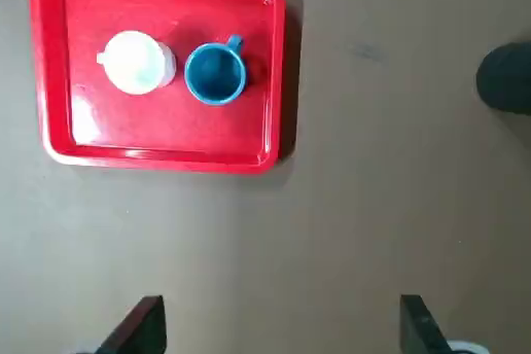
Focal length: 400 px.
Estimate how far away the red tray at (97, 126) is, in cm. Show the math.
True size: about 32.9 cm
Opposite edges: (36, 63), (281, 75)
Size in pixels = sqrt((281 - 36)^2 + (75 - 63)^2) = 245 px
Depth = focal length * true size / size in pixels = 400 * 32.9 / 245 = 53.7 cm
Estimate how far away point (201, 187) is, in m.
0.598
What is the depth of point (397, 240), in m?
0.618
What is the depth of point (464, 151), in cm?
59.1
